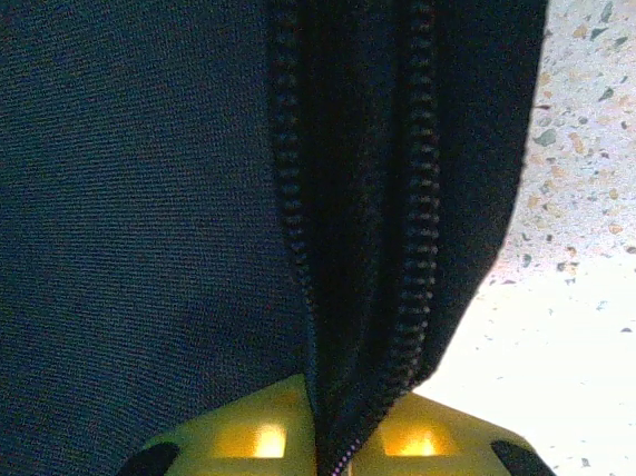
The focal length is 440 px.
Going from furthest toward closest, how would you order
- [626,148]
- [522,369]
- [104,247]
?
1. [104,247]
2. [522,369]
3. [626,148]

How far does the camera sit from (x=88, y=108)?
0.13 metres

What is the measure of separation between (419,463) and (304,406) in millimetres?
23

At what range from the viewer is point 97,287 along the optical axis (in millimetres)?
140

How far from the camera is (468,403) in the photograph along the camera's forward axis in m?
0.12

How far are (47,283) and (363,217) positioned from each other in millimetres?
115

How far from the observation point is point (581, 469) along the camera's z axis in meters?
0.12

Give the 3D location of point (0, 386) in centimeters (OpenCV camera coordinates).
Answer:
(-11.2, 5.3, 15.5)

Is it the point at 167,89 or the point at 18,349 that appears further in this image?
the point at 18,349

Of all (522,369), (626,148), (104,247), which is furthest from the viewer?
(104,247)

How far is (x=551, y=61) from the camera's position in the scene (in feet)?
0.32

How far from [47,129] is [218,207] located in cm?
6.6

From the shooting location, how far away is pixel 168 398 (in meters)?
0.13

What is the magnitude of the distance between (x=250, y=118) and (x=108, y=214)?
0.06 meters

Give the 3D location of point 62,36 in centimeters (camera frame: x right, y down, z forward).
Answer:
(-7.7, -6.1, 13.1)

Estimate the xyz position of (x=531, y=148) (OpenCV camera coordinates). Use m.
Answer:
(0.051, -0.021, 0.102)

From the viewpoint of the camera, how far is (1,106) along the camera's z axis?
0.466 ft

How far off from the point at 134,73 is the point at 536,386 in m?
0.14

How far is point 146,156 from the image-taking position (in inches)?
5.02

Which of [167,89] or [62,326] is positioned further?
[62,326]

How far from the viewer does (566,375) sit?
112 millimetres

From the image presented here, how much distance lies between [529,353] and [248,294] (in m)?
0.08

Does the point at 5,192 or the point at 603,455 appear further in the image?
the point at 5,192
